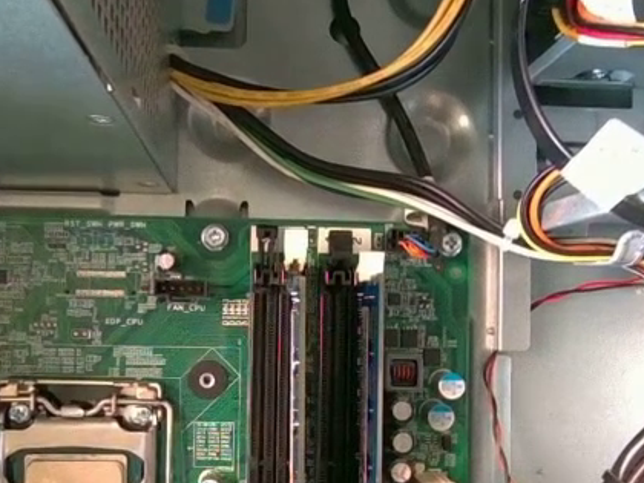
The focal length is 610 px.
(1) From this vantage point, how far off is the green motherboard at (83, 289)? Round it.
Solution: About 18 centimetres
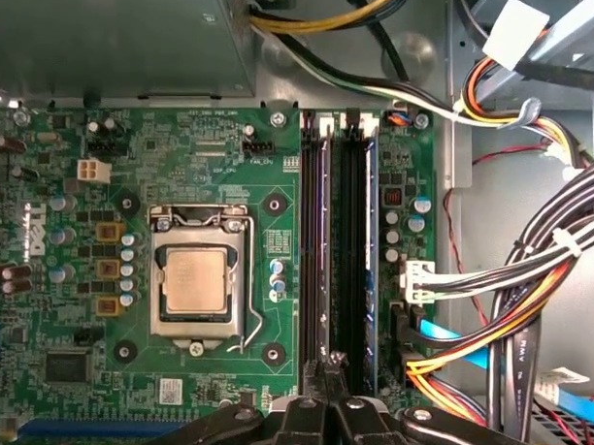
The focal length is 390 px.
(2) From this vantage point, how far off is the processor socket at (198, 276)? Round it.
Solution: About 19 centimetres
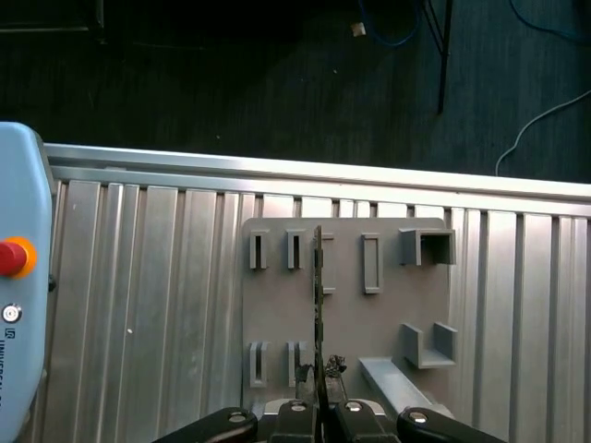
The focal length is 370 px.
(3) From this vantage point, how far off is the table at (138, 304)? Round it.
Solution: About 36 centimetres
